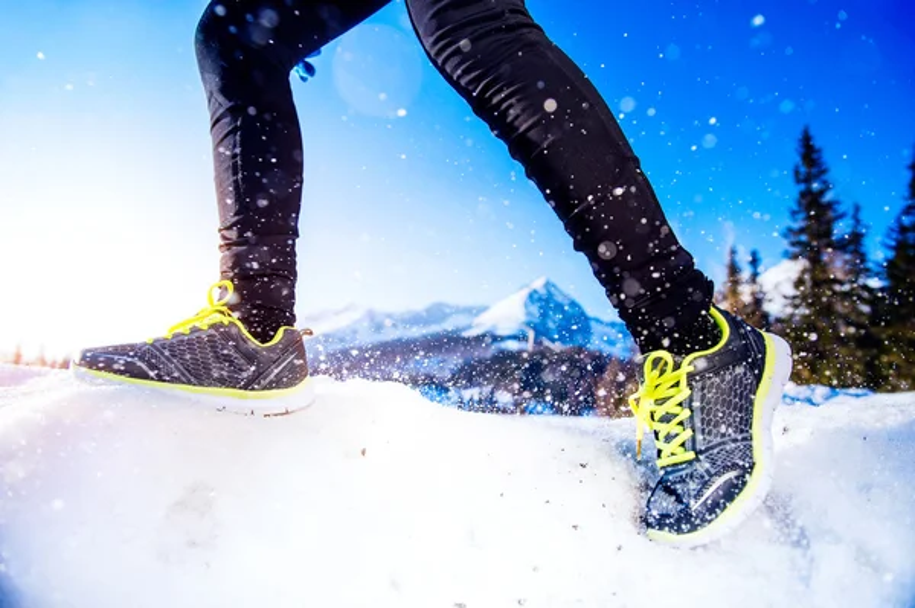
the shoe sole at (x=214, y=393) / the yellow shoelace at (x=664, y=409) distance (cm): 49
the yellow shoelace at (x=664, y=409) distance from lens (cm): 58
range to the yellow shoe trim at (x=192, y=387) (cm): 64
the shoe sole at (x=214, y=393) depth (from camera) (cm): 65
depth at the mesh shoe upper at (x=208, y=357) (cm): 66
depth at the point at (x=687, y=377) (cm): 58
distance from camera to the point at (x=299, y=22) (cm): 75
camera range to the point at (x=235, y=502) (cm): 50
